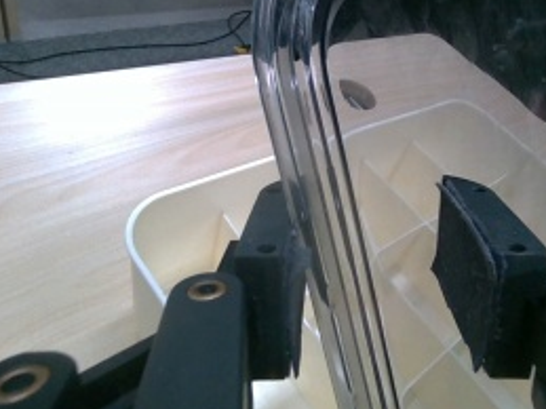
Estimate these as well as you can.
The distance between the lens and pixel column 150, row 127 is 35 cm.
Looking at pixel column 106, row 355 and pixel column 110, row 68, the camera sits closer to pixel column 106, row 355.
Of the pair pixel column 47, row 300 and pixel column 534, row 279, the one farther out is pixel column 47, row 300.
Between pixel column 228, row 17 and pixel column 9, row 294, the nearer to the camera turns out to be pixel column 9, row 294.
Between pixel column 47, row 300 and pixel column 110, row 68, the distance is 130 cm.
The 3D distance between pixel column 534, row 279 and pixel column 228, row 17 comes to 192 cm.
